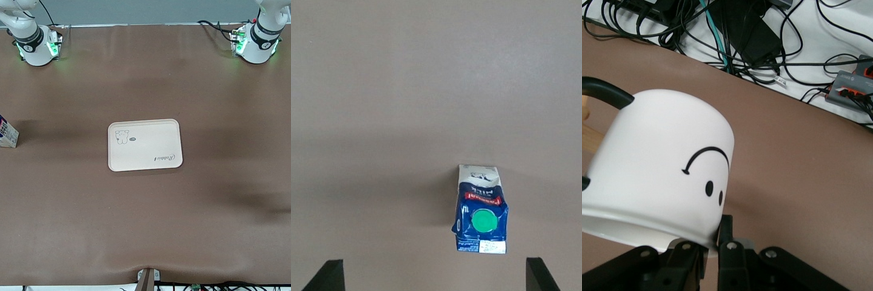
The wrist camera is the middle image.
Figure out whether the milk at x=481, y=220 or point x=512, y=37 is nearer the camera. The milk at x=481, y=220.
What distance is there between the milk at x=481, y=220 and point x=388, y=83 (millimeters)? Approx. 325 mm.
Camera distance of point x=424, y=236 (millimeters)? Approx. 650 mm.
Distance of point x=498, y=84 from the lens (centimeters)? Approx. 59.2 cm.
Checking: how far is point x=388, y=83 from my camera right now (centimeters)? Approx. 60.3 cm.
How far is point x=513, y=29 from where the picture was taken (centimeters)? Approx. 57.3 cm.
